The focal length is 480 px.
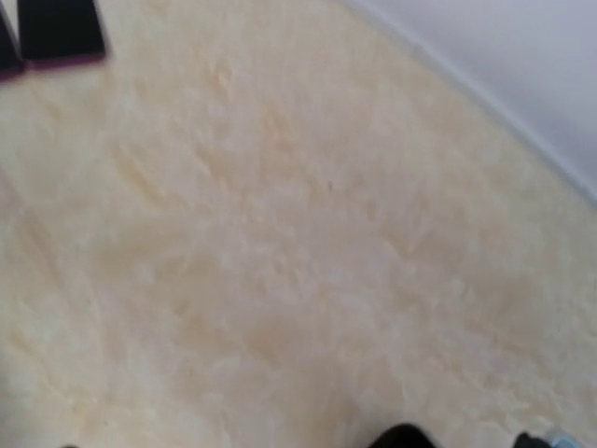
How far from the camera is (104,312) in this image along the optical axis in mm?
266

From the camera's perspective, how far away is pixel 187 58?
0.396m

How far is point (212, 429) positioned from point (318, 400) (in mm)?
64

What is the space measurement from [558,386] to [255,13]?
429 millimetres

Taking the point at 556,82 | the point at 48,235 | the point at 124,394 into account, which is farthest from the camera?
the point at 556,82

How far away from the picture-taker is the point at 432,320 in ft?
1.036

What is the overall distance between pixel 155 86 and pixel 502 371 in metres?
0.340

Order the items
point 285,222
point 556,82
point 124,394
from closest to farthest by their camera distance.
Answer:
point 124,394 → point 285,222 → point 556,82

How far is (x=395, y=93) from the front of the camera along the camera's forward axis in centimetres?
43.6

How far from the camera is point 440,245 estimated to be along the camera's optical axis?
1.156 feet

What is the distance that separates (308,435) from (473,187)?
0.829 feet

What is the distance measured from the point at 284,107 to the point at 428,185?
0.135m

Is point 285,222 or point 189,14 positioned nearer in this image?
point 285,222

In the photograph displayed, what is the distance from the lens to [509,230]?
1.244 ft

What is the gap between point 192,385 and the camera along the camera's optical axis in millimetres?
257

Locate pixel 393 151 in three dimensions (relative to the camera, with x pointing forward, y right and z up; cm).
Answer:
(39.3, 8.3, 6.1)

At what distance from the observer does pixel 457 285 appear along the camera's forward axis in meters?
0.336

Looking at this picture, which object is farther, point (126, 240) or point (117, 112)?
point (117, 112)

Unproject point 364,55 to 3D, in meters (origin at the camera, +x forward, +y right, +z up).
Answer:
(0.457, 0.070, 0.168)

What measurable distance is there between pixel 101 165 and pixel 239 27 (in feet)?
0.676

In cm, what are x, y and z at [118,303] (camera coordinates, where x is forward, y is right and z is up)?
(27.1, -10.4, -4.7)

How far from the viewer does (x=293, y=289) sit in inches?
11.95
